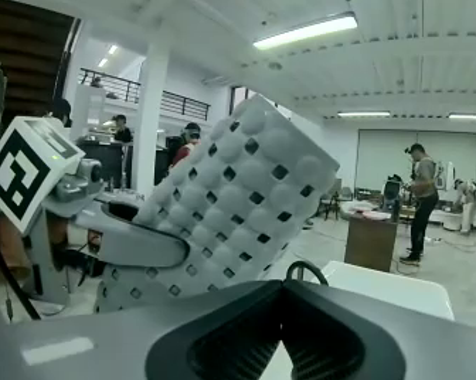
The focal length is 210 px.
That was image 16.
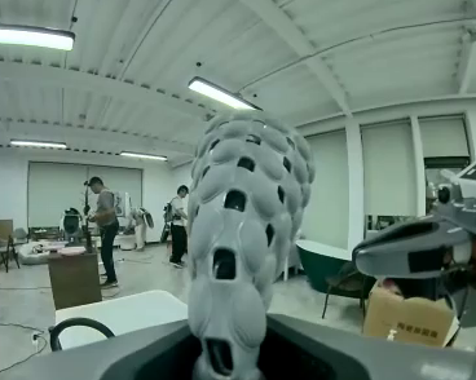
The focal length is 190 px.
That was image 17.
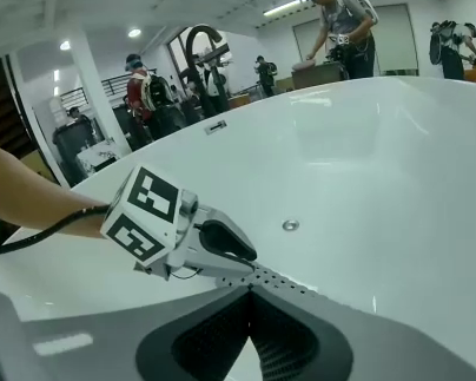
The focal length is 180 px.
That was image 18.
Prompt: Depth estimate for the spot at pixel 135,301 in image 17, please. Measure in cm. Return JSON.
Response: {"estimate_cm": 104.9}

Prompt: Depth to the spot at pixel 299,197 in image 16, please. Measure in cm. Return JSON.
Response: {"estimate_cm": 16.4}

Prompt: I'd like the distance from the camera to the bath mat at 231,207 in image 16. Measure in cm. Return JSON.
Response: {"estimate_cm": 18.8}

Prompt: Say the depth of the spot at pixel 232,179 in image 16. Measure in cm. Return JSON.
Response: {"estimate_cm": 18.0}

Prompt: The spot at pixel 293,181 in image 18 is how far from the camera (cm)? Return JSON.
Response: {"estimate_cm": 93.4}

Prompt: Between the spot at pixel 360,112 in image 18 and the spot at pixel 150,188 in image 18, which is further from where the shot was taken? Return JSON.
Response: {"estimate": "spot at pixel 360,112 in image 18"}

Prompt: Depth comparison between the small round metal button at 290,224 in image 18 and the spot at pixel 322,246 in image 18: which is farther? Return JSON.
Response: {"estimate": "small round metal button at 290,224 in image 18"}

